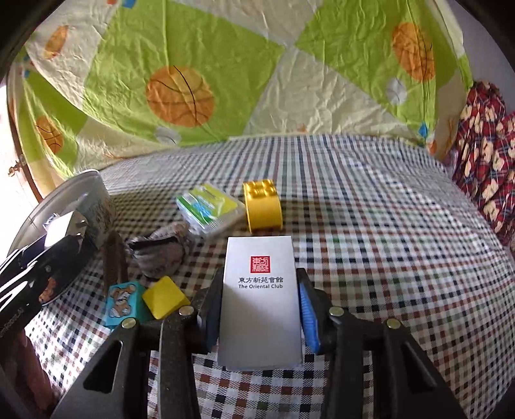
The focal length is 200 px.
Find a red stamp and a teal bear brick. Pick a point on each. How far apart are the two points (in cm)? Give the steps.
Red stamp: pixel (260, 264), depth: about 10.8 cm
Teal bear brick: pixel (124, 303), depth: about 11.4 cm
Gap across the image: about 10.9 cm
Depth gap = 11.4 - 10.8 = 0.6 cm
Distance = sqrt(gap across the image^2 + depth gap^2) = sqrt(10.9^2 + 0.6^2) = 10.9 cm
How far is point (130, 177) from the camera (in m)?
0.357
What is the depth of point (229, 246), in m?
0.117
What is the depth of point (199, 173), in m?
0.322
